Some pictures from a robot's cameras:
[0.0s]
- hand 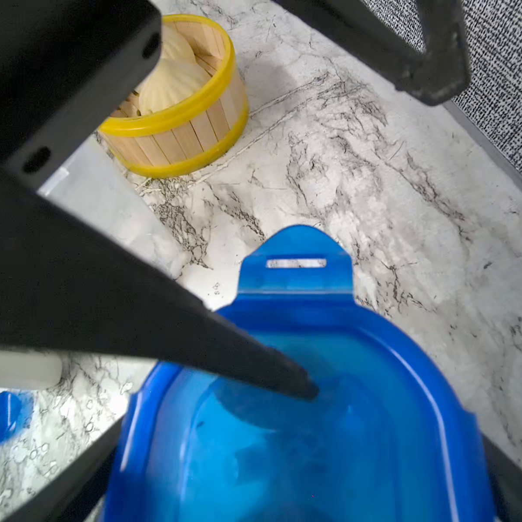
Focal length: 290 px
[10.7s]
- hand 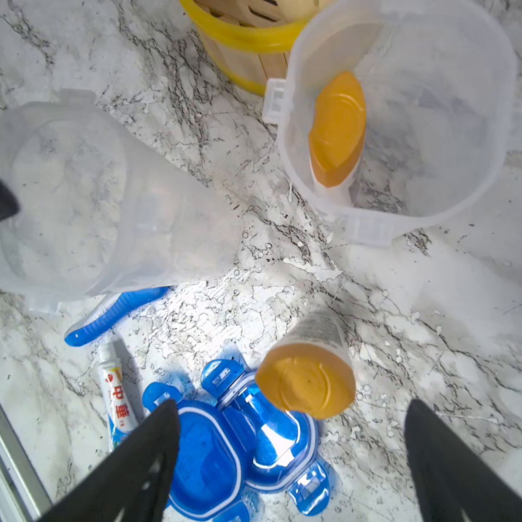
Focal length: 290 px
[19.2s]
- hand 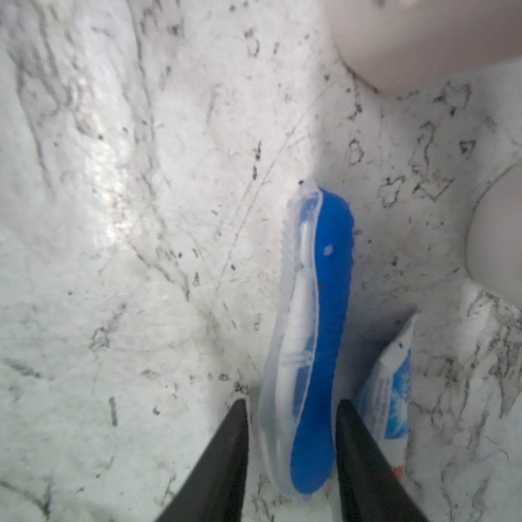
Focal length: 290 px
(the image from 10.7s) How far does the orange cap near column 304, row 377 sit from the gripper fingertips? Around 2.2 cm
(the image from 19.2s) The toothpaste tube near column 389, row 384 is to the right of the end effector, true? Yes
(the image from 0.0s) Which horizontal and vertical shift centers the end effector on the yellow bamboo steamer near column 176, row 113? Left: 10.2 cm, up: 7.6 cm
